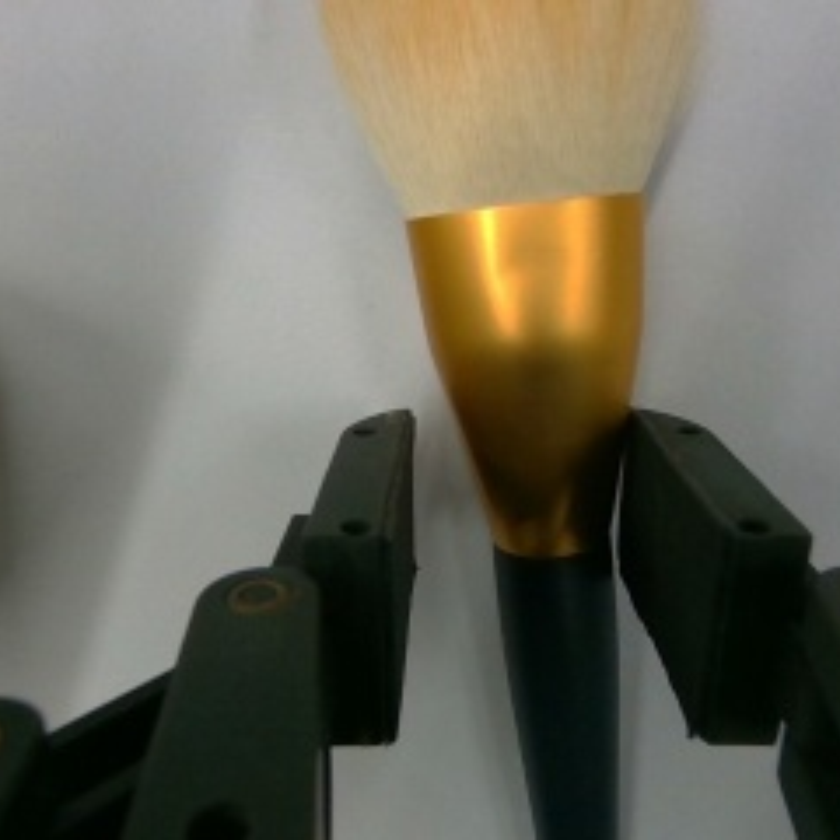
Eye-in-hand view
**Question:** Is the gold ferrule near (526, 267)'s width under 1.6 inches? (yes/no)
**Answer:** yes

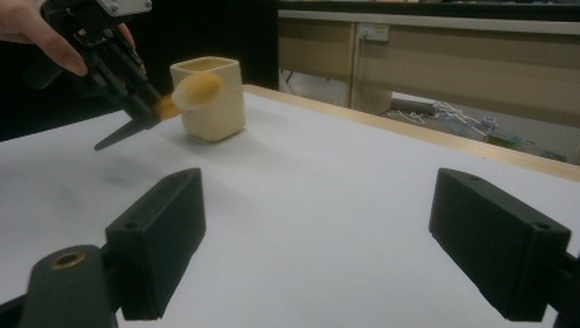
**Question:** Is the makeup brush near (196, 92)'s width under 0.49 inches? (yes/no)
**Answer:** no

